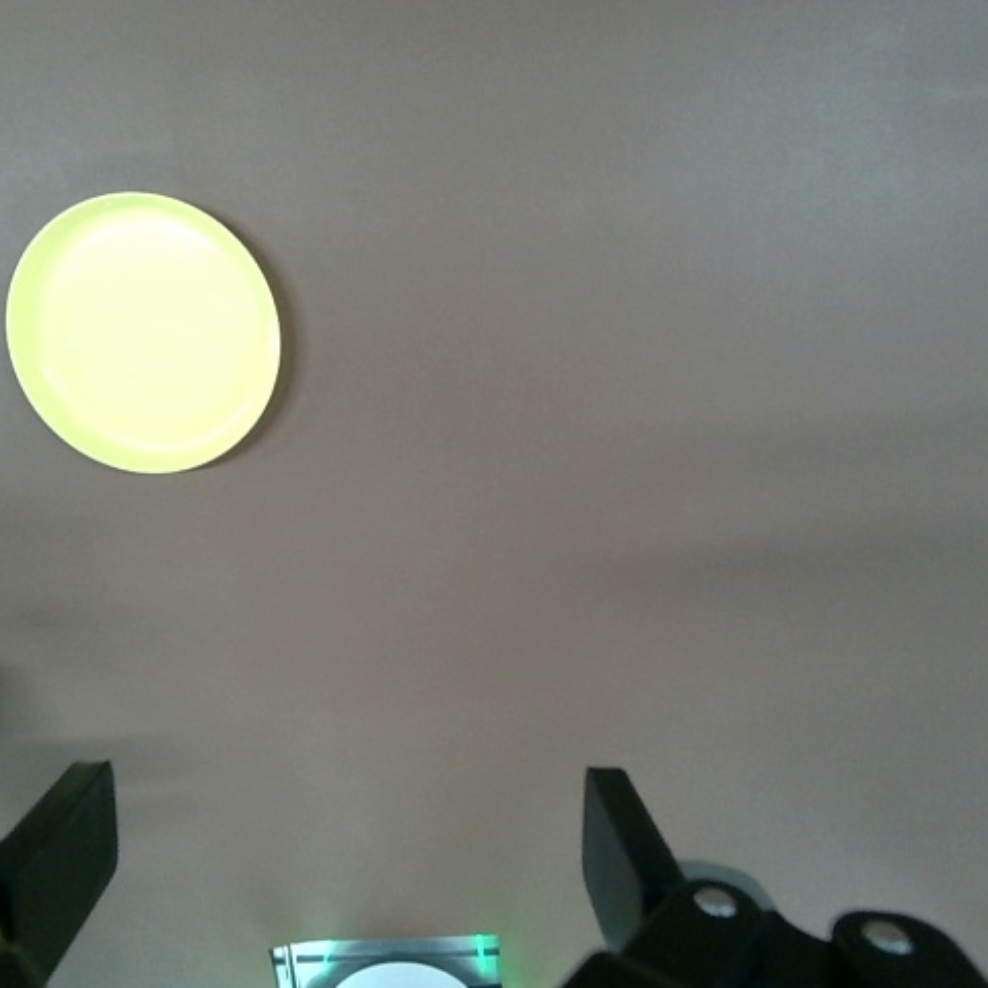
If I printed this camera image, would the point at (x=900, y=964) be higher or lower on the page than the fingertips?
lower
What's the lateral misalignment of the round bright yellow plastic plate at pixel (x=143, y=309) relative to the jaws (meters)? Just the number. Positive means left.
0.166
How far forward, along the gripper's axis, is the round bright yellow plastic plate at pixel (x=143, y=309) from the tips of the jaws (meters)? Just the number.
0.393
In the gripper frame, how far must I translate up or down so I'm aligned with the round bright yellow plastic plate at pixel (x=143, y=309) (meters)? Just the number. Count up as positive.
0.142
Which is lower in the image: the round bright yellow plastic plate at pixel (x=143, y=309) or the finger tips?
the finger tips
